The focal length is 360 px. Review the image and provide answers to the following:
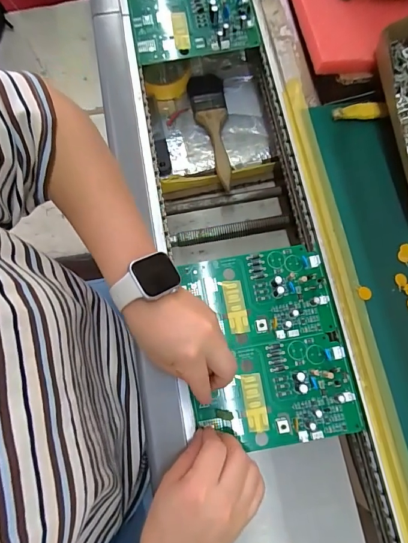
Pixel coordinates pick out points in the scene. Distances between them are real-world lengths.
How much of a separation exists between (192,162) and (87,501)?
1.351 feet

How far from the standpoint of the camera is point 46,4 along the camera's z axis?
77.4 cm

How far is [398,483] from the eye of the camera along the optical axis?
33.0 cm

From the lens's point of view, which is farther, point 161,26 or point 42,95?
point 161,26

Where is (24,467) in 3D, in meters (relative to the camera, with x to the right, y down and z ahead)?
(-0.112, 0.123, 0.224)

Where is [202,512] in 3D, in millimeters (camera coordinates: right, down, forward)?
(-1, 180, 267)

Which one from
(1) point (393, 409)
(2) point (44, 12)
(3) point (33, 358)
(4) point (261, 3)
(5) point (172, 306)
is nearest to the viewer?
(3) point (33, 358)

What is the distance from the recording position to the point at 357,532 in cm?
40.1

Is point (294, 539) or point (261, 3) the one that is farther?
point (261, 3)

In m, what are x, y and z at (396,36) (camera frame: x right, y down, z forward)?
(0.206, -0.250, 0.381)

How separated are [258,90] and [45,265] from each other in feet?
1.309

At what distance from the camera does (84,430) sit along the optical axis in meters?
0.279

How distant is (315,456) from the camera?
428mm

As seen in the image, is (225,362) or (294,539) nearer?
(225,362)

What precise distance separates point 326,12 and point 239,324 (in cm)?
36.8

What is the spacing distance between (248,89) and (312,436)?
46.8cm

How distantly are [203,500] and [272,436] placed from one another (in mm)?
102

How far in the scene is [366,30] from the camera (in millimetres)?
407

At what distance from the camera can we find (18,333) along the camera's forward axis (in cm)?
24.4

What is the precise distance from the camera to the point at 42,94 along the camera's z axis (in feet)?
1.014

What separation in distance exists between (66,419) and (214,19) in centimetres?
49.0

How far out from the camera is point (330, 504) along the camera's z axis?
41.4cm

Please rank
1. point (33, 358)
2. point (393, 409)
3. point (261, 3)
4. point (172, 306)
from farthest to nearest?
point (261, 3), point (393, 409), point (172, 306), point (33, 358)
